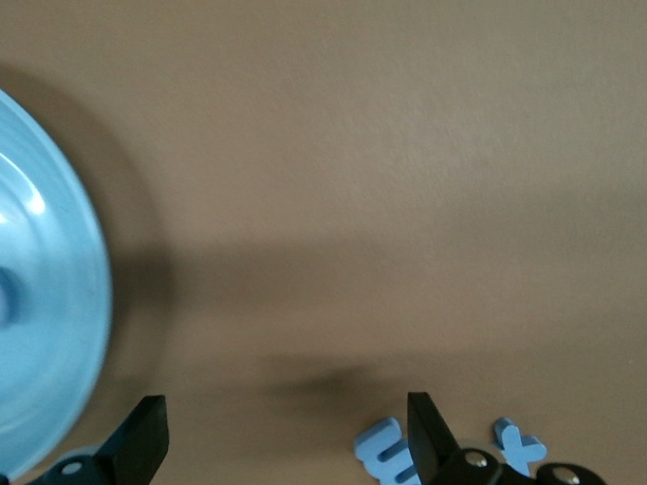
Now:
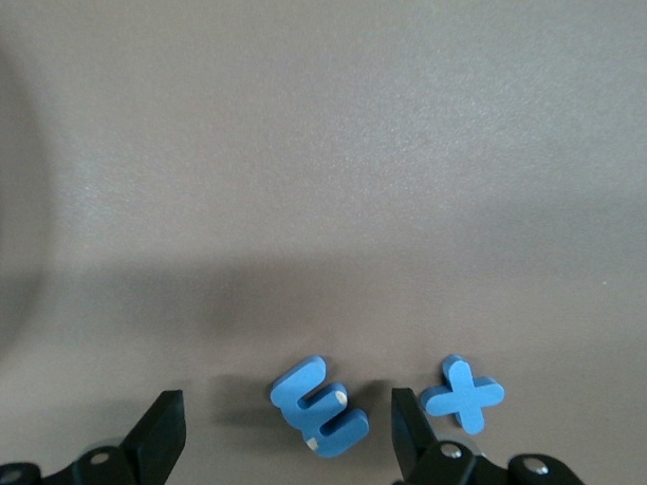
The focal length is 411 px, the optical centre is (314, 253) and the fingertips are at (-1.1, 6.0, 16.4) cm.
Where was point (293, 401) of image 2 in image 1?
[373, 456]
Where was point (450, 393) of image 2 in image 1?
[502, 450]
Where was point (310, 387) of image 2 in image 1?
[388, 445]
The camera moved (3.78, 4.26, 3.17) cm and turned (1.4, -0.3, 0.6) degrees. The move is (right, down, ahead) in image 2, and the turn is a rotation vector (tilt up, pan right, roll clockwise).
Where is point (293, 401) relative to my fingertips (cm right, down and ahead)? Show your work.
Match in image 1: (373, 456)
Lens distortion: small
Without the rotation = (373, 456) rotated by (-1.4, 0.3, -0.6) degrees = (378, 468)
Disparity in x = 378 - 293 = 85 px
Pixels from centre = 378 - 314 = 64 px
Depth = (focal length * move right - pixels from centre * move ahead) / disparity = (411 * 3.78 - 64 * 3.17) / 85 = (1553.58 - 202.88) / 85 = 1350.7 / 85 = 15.9 cm
Right of the camera = (x - centre x) * depth / focal length = (293 - 314) * 15.9 / 411 = -0.8 cm
Down from the camera = (y - centre y) * depth / focal length = (401 - 253) * 15.9 / 411 = 5.7 cm
Offset = (right, down, depth) - fingertips = (-0.8, 5.7, 15.9) - (-1.1, 6.0, 16.4) = (0.3, -0.3, -0.5) cm
Between the fingers? yes
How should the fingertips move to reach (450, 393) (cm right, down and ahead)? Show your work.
Match in image 1: (502, 450)
Lens distortion: small
Without the rotation = (502, 450) rotated by (-1.4, 0.3, -0.6) degrees = (509, 461)
Disparity in y = 461 - 393 = 68 px
Pixels from centre = 461 - 253 = 208 px
Depth = (focal length * move down - pixels from centre * move ahead) / disparity = (411 * 4.26 - 208 * 3.17) / 68 = (1750.86 - 659.36) / 68 = 1091.5 / 68 = 16.1 cm
Right of the camera = (x - centre x) * depth / focal length = (450 - 314) * 16.1 / 411 = 5.3 cm
Down from the camera = (y - centre y) * depth / focal length = (393 - 253) * 16.1 / 411 = 5.5 cm
Offset = (right, down, depth) - fingertips = (5.3, 5.5, 16.1) - (-1.1, 6.0, 16.4) = (6.4, -0.5, -0.3) cm
Between the fingers? no
